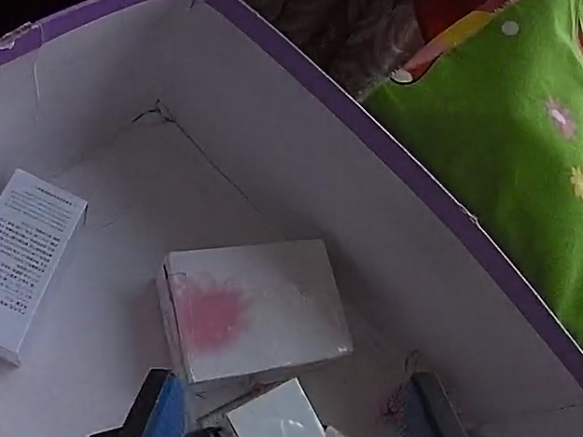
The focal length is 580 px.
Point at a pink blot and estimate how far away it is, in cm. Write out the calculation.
Location: (214, 315)
Opposite edges: (209, 277), (209, 350)
Apparent span = 350 - 277 = 73 px
True span: about 3.6 cm
Distance = focal length * true span / apparent span = 580 * 3.6 / 73 = 28.6 cm
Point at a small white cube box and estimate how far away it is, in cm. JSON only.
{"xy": [276, 426], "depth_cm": 25.3}
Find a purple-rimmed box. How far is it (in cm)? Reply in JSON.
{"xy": [425, 186], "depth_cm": 25.4}
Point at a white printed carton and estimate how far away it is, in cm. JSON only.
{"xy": [12, 277], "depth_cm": 23.9}
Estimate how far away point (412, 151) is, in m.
0.275
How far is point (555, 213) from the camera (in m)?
0.264
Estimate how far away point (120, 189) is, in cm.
31.7
